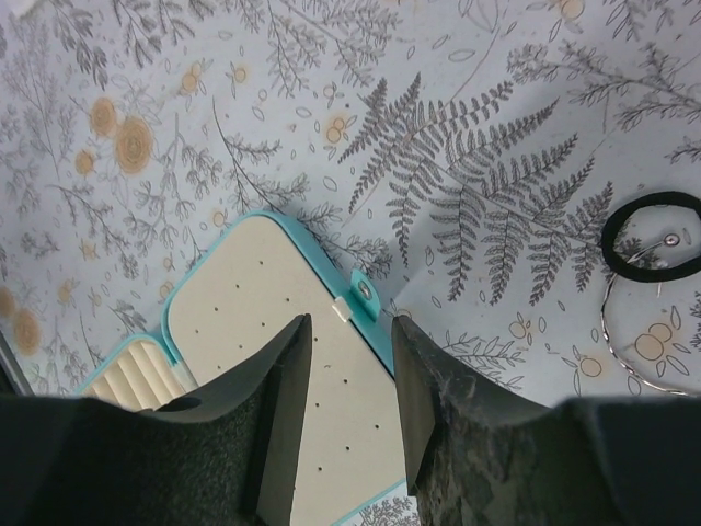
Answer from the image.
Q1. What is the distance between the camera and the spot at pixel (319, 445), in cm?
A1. 21.5cm, roughly.

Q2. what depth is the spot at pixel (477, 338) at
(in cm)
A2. The camera is 20.7cm from the spot at pixel (477, 338).

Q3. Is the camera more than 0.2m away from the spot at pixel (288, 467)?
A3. no

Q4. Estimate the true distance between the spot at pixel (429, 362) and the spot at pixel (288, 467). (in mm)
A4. About 40mm.

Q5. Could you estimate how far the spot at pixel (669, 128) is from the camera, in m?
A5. Its depth is about 0.172m.

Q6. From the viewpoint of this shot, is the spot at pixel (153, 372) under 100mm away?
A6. no

